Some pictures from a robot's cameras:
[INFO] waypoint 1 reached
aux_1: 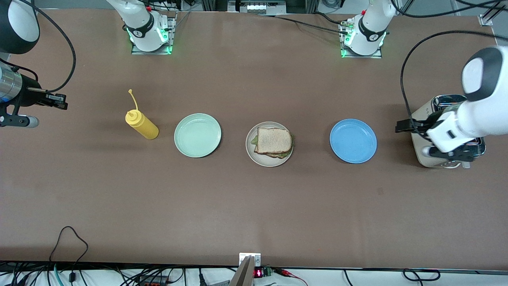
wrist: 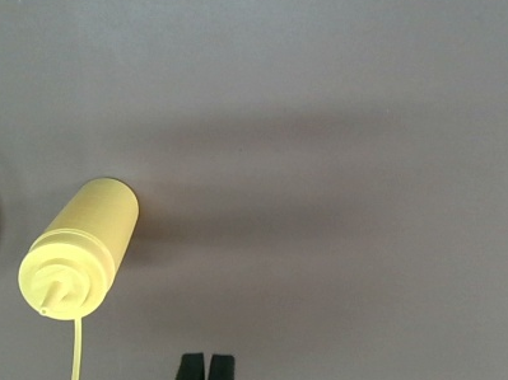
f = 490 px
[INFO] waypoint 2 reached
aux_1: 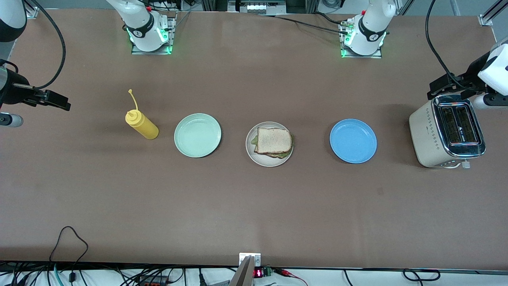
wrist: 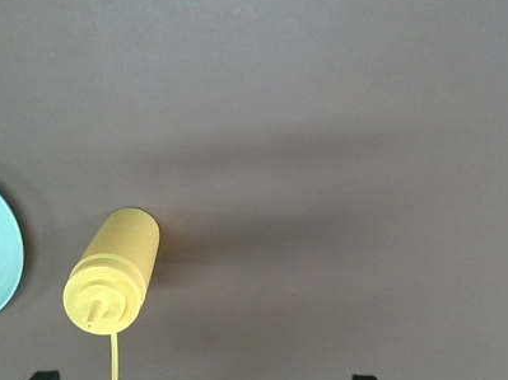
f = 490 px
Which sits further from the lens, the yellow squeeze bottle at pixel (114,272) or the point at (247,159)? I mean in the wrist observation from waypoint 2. In terms of distance to the camera, between the point at (247,159) and the yellow squeeze bottle at pixel (114,272) the larger belongs to the point at (247,159).
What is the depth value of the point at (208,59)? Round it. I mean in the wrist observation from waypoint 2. The camera is separated from the point at (208,59) by 0.51 meters.
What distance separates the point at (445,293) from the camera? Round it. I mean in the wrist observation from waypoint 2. The estimated depth of the point at (445,293) from the camera is 0.59 meters.
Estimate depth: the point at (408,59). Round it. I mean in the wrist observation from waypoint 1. The depth of the point at (408,59) is 0.47 meters.
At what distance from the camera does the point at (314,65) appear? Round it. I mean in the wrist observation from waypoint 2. Along the camera's viewing axis, the point at (314,65) is 0.51 meters out.
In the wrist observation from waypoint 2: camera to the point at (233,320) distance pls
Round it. The z-distance from the camera to the point at (233,320) is 0.58 meters.
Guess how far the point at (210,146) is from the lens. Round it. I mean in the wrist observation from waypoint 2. The camera's distance to the point at (210,146) comes out to 0.53 meters.
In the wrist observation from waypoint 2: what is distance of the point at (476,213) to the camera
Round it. Seen from the camera, the point at (476,213) lies at a depth of 0.56 meters.
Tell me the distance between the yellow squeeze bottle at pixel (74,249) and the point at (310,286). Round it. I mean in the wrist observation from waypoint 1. Measured point to point, the yellow squeeze bottle at pixel (74,249) and the point at (310,286) are 0.28 meters apart.
